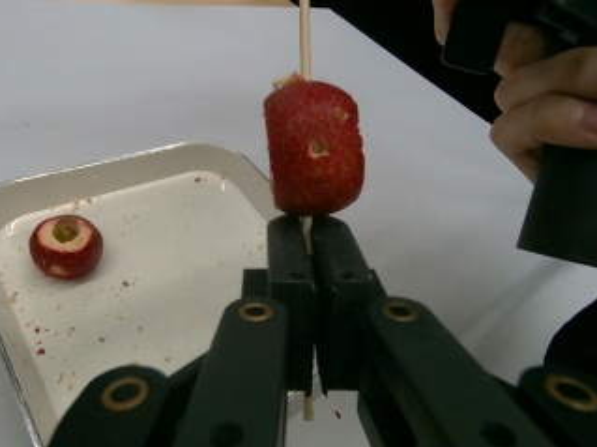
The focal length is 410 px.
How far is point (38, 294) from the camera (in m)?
0.173
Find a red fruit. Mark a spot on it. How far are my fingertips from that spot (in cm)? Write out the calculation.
Where the fingertips would meet: at (297, 251), depth ≈ 11.4 cm
Red fruit: at (64, 244), depth ≈ 17.3 cm
Forward = object depth − fingertip depth = 17.3 − 11.4 = 5.9 cm
Right of the fingertips ≈ -9.4 cm
Down from the fingertips ≈ 0.1 cm
Straight-line distance = √(forward² + right² + down²) = √(5.9² + (-9.4)² + 0.1²) = 11.1 cm
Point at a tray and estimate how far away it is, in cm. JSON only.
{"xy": [174, 201], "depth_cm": 23.1}
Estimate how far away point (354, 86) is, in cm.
41.0
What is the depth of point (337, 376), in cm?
7.2
